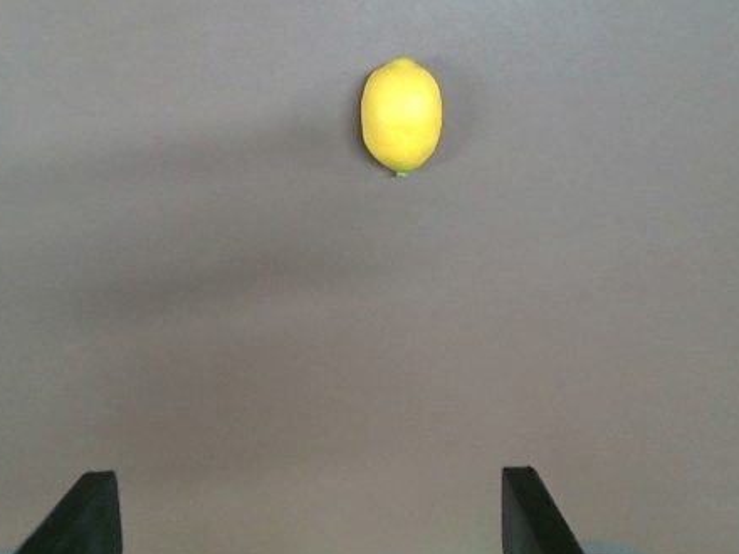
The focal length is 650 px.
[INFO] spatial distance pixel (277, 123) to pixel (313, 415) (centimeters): 28.0
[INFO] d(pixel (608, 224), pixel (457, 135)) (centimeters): 15.6
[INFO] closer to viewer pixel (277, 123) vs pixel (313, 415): pixel (277, 123)
